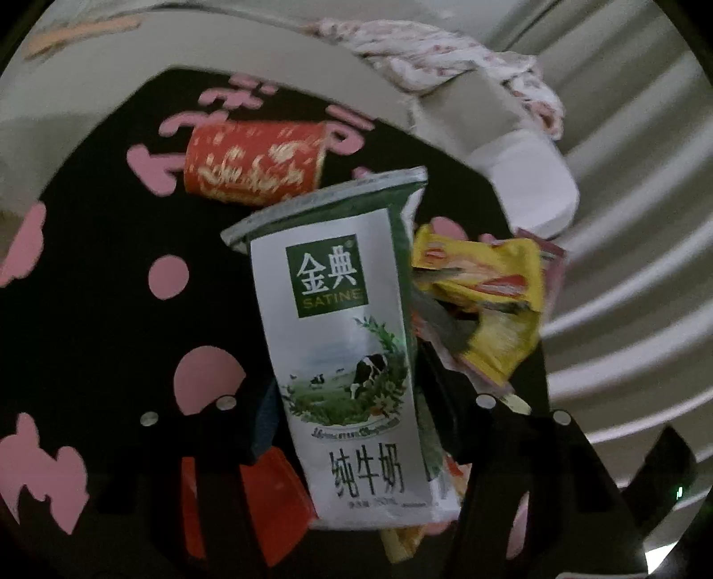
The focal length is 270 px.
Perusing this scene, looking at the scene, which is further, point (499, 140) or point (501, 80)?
point (501, 80)

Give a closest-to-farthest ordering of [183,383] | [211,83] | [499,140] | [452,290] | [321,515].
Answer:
[321,515]
[183,383]
[452,290]
[211,83]
[499,140]

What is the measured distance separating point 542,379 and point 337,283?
0.291 meters

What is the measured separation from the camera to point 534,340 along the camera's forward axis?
0.176 m

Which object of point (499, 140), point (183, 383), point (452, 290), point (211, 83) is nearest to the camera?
point (183, 383)

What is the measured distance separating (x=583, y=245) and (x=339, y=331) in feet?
2.169

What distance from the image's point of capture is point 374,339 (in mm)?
94

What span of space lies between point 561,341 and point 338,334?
657 mm

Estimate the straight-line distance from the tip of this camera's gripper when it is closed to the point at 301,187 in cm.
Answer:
9.4

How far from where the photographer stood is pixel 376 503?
8.6 cm

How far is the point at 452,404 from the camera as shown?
75 millimetres

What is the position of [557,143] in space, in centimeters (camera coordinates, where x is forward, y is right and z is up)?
(51.1, 54.9, 38.1)

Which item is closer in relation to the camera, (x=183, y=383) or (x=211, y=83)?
(x=183, y=383)

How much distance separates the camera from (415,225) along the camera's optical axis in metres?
0.250

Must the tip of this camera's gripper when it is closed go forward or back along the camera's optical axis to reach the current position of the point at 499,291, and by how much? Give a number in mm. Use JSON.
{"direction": "forward", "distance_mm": 52}

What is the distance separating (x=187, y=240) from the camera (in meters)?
0.150

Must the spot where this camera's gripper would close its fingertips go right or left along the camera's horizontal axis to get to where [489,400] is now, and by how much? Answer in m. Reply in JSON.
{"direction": "right", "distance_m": 0.043}

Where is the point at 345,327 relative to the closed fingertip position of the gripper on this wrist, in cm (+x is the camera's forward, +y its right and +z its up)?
(-3.7, -0.3, 2.0)

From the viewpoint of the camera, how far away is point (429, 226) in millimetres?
260

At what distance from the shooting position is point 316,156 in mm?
139

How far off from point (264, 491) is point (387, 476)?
0.050 meters

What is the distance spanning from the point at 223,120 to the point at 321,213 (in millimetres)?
209

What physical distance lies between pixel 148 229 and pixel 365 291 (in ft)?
0.494

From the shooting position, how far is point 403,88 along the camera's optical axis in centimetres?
57.8

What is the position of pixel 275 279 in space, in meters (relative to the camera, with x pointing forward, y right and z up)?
(0.095, -0.028, 0.002)

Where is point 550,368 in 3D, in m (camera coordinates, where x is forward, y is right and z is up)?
(0.496, 0.458, -0.197)
